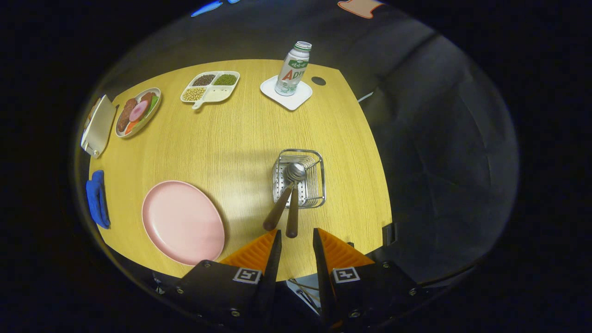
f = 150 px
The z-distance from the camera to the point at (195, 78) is 300 mm.
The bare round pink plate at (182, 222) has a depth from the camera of 222 mm.
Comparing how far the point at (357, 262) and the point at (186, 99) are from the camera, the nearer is the point at (357, 262).
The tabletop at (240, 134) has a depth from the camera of 321 mm.
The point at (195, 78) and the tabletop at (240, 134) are 313 mm apart.
